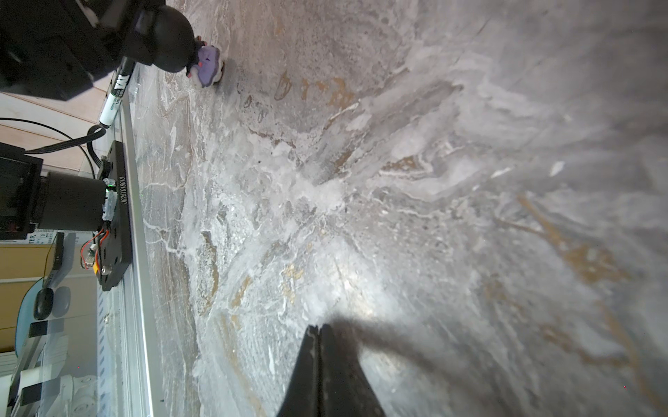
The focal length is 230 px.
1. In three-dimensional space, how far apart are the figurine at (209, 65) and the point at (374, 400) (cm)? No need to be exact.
It comes to 21 centimeters.
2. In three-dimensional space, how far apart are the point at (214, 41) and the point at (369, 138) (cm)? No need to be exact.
It comes to 19 centimeters.
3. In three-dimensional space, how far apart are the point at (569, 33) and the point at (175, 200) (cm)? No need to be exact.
It comes to 25 centimeters.
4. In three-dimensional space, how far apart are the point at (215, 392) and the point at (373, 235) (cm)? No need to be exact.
It comes to 13 centimeters.
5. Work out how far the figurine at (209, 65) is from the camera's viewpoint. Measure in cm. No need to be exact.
17 centimeters.
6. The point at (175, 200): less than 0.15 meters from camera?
No
